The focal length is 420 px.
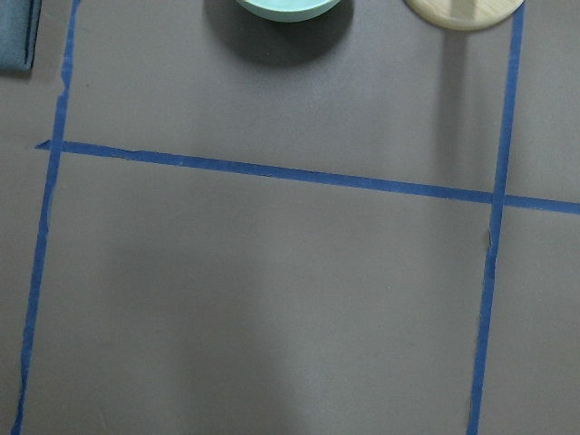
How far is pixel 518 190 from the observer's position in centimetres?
37.9

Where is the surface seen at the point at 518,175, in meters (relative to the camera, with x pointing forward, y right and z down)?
(0.379, 0.206, -0.037)

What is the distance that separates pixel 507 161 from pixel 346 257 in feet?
0.559

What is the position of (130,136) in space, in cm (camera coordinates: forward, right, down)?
(37.7, -14.4, -7.2)

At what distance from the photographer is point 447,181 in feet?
1.242

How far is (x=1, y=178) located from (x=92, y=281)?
0.407 feet

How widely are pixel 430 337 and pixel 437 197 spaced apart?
126 mm

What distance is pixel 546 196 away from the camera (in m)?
0.379

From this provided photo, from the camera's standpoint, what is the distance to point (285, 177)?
0.377 m

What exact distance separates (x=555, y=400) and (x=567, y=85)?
286 mm

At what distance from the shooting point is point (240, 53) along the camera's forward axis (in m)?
0.379

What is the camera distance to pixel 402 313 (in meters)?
0.376

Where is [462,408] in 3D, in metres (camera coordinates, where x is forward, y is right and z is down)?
(0.375, 0.154, 0.173)

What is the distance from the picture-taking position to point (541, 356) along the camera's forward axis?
37.7 cm

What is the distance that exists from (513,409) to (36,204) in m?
0.466

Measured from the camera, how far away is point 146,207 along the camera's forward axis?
376 mm

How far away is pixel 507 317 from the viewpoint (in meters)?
0.377

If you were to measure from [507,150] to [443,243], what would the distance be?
0.102 meters
